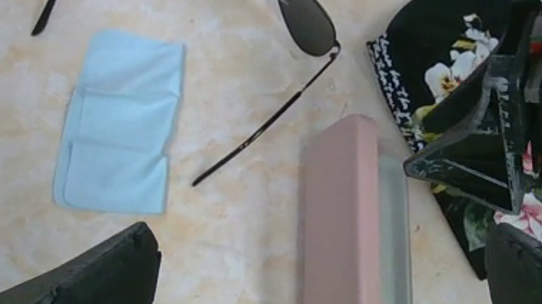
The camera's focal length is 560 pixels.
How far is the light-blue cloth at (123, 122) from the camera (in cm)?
36.6
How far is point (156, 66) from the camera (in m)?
0.398
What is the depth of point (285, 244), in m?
0.394
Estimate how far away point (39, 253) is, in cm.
34.3
